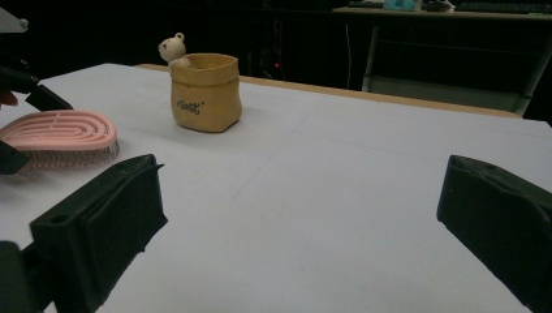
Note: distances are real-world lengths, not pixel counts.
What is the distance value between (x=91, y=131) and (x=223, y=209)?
0.163 metres

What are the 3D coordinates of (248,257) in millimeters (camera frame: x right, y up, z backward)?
(-18, -66, -184)

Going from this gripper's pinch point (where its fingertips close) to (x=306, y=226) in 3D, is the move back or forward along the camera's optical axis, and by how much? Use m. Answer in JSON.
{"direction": "forward", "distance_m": 0.095}

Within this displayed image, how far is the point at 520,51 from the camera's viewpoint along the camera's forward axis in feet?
4.384

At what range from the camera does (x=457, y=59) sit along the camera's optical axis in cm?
148.2

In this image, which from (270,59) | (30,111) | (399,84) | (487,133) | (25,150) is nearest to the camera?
(25,150)

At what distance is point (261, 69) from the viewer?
6.725ft

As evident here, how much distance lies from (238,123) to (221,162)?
3.72 inches

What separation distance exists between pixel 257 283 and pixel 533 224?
14.0 cm

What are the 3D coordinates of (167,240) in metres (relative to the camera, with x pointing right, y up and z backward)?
(-0.075, -0.059, -0.196)

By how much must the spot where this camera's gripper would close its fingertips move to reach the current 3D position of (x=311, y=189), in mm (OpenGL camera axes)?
(23, -22, -132)

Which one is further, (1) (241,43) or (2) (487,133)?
(1) (241,43)

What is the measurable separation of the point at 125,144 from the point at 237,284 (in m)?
0.226

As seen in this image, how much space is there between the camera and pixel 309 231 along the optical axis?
8.01 inches

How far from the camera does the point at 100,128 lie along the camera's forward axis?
0.282 meters

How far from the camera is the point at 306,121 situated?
36.6 cm

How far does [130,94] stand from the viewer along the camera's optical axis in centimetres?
45.5

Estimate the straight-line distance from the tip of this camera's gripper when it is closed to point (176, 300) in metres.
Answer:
0.109

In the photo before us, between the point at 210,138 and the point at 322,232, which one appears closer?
the point at 322,232

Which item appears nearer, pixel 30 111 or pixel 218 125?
pixel 218 125

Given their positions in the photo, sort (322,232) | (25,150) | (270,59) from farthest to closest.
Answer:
(270,59)
(25,150)
(322,232)

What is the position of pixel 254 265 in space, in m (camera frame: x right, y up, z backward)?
(-0.013, -0.069, -0.178)

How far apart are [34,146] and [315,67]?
1.765 metres

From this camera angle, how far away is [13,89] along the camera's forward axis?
0.896 feet

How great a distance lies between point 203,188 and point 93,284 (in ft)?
0.609

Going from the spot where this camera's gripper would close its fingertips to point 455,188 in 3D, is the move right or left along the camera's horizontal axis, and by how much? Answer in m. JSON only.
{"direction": "right", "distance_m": 0.043}

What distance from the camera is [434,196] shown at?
0.774 ft
